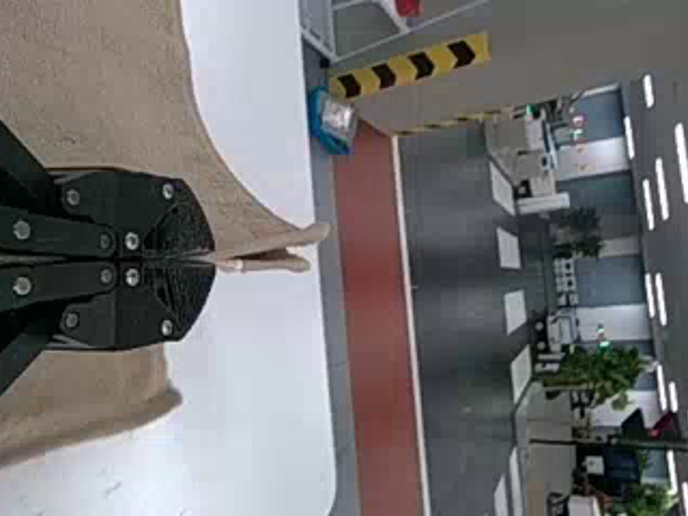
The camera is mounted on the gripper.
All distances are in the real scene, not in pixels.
I'd like to know the distance between the spot at 418,188 and the spot at 373,370. Answer in a sentence.
Answer:
Between the spot at 418,188 and the spot at 373,370, the distance is 1.45 meters.
Please verify whether the lens is less than 2 meters from the spot at 418,188. Answer yes or no.
Answer:
no
Next, the distance between the spot at 585,177 and the spot at 218,330. Answer in a sentence.
Answer:
The estimated distance from the spot at 218,330 to the spot at 585,177 is 11.94 meters.
Does the camera see the spot at 373,370 from a shorter distance than the spot at 497,192? Answer yes or no.
Answer:
yes
How far into the scene is the spot at 618,117, counting from the camera? Answer in a sentence.
Answer:
The camera sees the spot at 618,117 at a depth of 10.25 meters.
